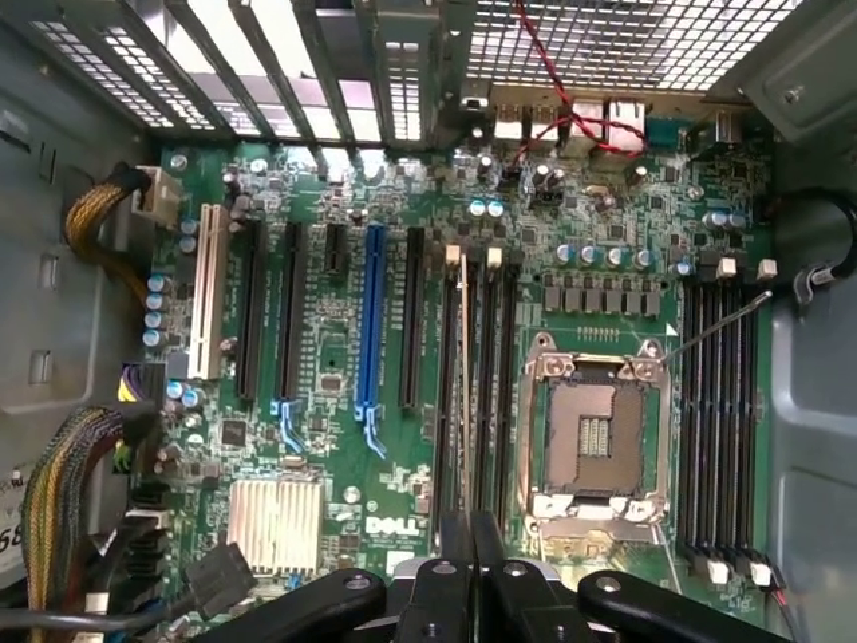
Operator: How broad is the silver heatsink at <273, 524> in m? Just the number.
Robot: 0.04
Operator: Estimate the camera's range to the CPU socket at <595, 429>. In m, please. Just the number.
Robot: 0.27
Operator: Give an estimate of the distance between the silver heatsink at <273, 524> and the CPU socket at <595, 429>. In m, please. Just the number.
Robot: 0.17
